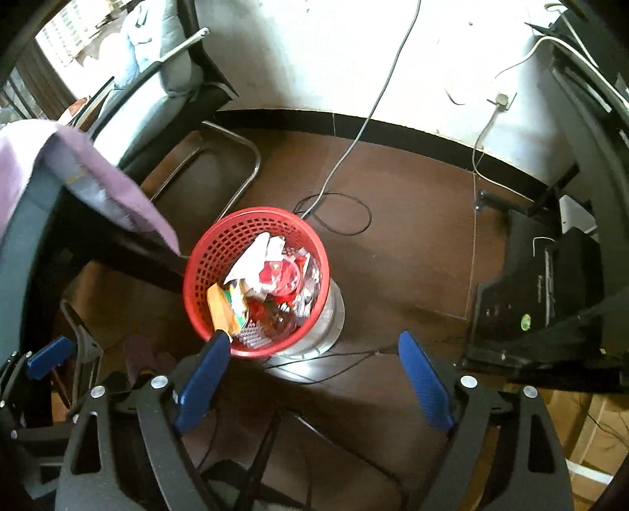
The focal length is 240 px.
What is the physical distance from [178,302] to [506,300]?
3.389 feet

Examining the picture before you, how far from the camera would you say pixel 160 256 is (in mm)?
328

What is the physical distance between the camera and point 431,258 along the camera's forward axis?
701 millimetres

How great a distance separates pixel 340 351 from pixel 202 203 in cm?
76.7

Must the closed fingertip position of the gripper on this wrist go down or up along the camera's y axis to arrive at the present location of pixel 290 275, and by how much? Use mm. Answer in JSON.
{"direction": "up", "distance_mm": 27}

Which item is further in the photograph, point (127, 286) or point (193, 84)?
point (127, 286)

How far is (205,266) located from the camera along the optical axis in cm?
34.7

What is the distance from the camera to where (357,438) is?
573 mm

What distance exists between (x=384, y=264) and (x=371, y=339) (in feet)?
0.747

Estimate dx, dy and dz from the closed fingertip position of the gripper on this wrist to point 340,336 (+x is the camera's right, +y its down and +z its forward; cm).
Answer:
(6.8, 15.5, 53.8)

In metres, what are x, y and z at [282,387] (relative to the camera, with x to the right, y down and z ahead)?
(-0.099, 0.349, 0.648)

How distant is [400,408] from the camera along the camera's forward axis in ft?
1.913

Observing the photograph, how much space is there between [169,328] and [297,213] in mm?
623

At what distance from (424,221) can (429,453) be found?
75.6 cm

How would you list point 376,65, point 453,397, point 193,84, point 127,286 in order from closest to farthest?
point 453,397 < point 193,84 < point 376,65 < point 127,286

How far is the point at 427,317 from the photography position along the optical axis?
649 millimetres

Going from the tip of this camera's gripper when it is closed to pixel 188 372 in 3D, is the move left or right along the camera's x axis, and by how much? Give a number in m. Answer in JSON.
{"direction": "left", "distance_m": 0.051}

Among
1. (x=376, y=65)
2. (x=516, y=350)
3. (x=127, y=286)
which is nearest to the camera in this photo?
(x=516, y=350)

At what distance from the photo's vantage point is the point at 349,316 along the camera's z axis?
0.681 m

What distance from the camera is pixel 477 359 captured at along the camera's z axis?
0.533 m

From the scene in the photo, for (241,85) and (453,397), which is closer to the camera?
(453,397)

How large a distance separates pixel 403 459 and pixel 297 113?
1.286m

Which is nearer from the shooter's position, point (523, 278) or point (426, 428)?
point (523, 278)

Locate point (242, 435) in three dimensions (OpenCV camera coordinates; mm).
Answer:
(-232, 530, 613)

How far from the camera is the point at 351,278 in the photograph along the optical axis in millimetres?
714

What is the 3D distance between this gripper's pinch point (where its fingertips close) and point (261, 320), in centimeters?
24.2

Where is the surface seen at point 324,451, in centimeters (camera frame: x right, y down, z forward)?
(2.5, 54.4, 57.2)
